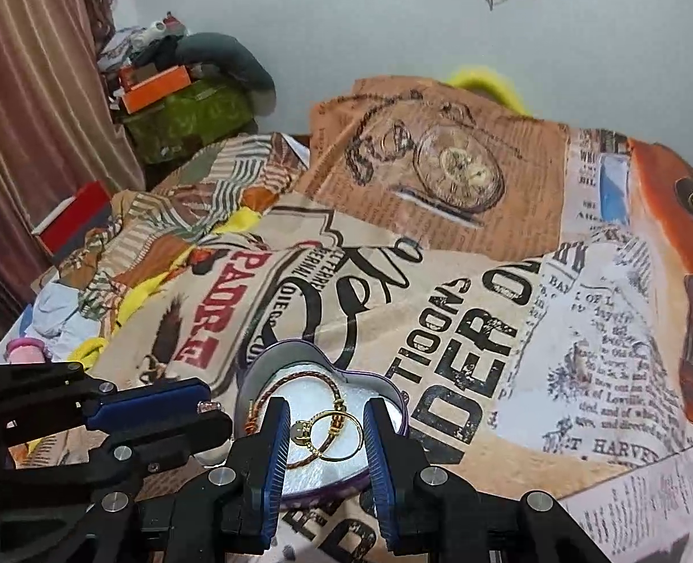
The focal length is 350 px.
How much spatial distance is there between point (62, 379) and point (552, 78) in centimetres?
136.0

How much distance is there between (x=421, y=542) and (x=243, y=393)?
0.161 meters

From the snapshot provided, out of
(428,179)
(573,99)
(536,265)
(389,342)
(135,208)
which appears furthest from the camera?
(573,99)

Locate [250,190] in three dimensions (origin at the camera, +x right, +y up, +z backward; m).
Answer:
(-0.228, 0.224, -0.817)

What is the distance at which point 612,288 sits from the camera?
237 millimetres

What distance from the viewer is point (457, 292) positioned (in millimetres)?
254

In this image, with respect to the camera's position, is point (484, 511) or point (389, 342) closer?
point (484, 511)

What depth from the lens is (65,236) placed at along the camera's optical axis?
842 mm

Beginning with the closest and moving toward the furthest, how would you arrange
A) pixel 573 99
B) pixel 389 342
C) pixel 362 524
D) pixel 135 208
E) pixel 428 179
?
1. pixel 362 524
2. pixel 389 342
3. pixel 428 179
4. pixel 135 208
5. pixel 573 99

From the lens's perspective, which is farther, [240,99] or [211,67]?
[240,99]

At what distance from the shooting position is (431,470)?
76 mm

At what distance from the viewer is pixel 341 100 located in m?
0.493

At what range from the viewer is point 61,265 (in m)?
0.674

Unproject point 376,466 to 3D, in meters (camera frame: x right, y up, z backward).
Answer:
(0.009, -0.050, -0.086)

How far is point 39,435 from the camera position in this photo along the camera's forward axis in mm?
98

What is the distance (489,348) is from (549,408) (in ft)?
0.194

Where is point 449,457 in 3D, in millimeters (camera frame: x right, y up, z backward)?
(62, -101, -182)

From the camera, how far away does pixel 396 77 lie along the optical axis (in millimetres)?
560

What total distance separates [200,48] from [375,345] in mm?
1463

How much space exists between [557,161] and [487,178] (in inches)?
6.81

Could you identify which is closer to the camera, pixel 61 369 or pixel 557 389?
pixel 61 369

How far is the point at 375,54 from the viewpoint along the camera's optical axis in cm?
114.7

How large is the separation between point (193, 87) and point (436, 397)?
150.1cm
